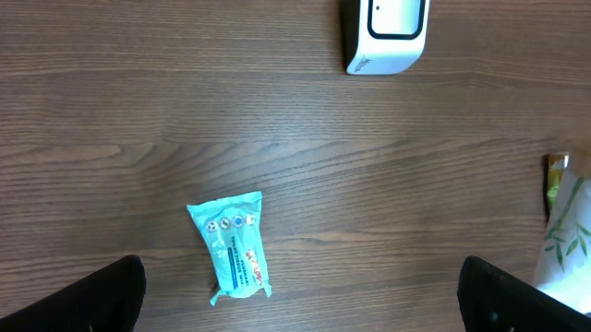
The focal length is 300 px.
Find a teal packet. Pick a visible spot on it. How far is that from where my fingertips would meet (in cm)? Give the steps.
Where the fingertips would meet: at (294, 272), depth ≈ 9.5 cm
Teal packet: at (226, 217), depth ≈ 35.0 cm
Forward = object depth - fingertip depth = 35.0 - 9.5 = 25.5 cm
Right of the fingertips ≈ -8.2 cm
Down from the fingertips ≈ 2.5 cm
Distance = √(forward² + right² + down²) = √(25.5² + (-8.2)² + 2.5²) = 26.9 cm
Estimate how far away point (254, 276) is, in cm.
34.5
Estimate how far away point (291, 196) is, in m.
0.39
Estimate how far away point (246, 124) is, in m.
0.38
